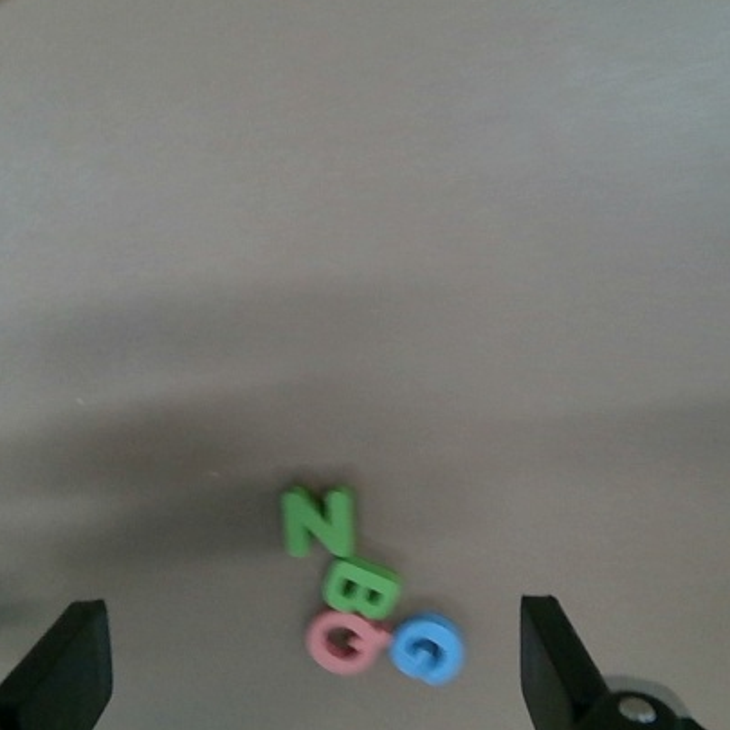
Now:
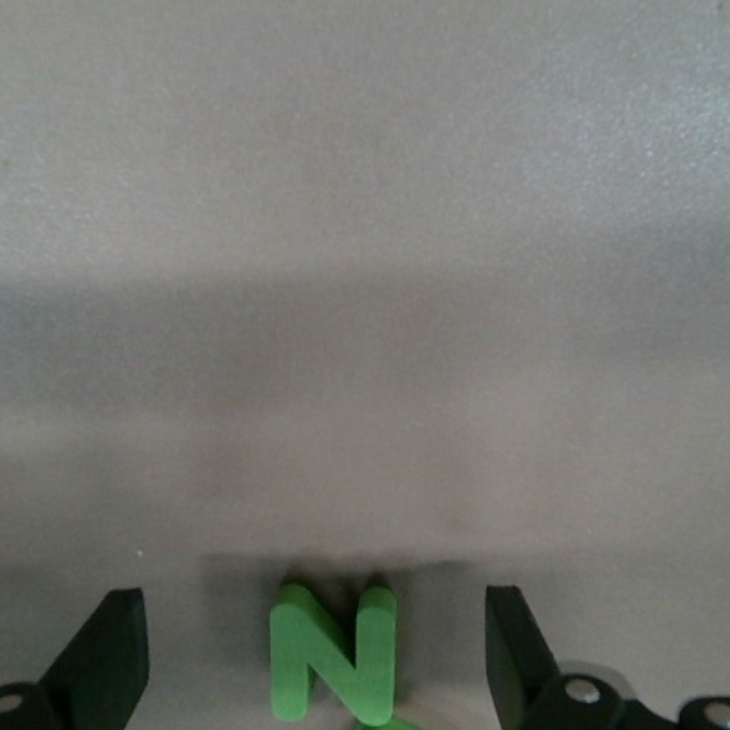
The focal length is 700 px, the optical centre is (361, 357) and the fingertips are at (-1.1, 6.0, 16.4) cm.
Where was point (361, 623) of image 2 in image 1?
[331, 500]
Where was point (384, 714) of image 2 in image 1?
[349, 551]
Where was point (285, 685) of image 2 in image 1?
[294, 538]
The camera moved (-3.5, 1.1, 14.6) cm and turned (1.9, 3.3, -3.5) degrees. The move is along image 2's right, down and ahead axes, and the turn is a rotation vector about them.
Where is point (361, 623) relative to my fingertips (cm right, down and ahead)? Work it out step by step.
In image 1: (331, 500)
Lens distortion: small
Without the rotation = (331, 500) rotated by (-1.9, -3.3, 3.5) degrees = (281, 522)
Parallax in y = 522 - 623 = -101 px
Pixels from centre = 522 - 357 = 165 px
Depth = (focal length · move down - pixels from centre · move ahead) / parallax = (700 · 1.1 - 165 · 14.6) / (-101) = (770 - 2409) / (-101) = -1639 / (-101) = 16.2 cm
Right of the camera = (x - centre x) · depth / focal length = (361 - 361) · 16.2 / 700 = 0.0 cm
Down from the camera = (y - centre y) · depth / focal length = (623 - 357) · 16.2 / 700 = 6.2 cm
Offset = (right, down, depth) - fingertips = (0.0, 6.2, 16.2) - (-1.1, 6.0, 16.4) = (1.1, 0.2, -0.2) cm
Would the fingertips close on that exact spot? yes
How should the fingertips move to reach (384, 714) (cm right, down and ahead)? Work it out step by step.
In image 1: (349, 551)
Lens distortion: small
Without the rotation = (349, 551) rotated by (-1.9, -3.3, 3.5) degrees = (296, 575)
Parallax in y = 575 - 714 = -139 px
Pixels from centre = 575 - 357 = 218 px
Depth = (focal length · move down - pixels from centre · move ahead) / parallax = (700 · 1.1 - 218 · 14.6) / (-139) = (770 - 3182.8) / (-139) = -2412.8 / (-139) = 17.4 cm
Right of the camera = (x - centre x) · depth / focal length = (384 - 361) · 17.4 / 700 = 0.6 cm
Down from the camera = (y - centre y) · depth / focal length = (714 - 357) · 17.4 / 700 = 8.9 cm
Offset = (right, down, depth) - fingertips = (0.6, 8.9, 17.4) - (-1.1, 6.0, 16.4) = (1.7, 2.9, 1.0) cm
Would the fingertips close on that exact spot? no
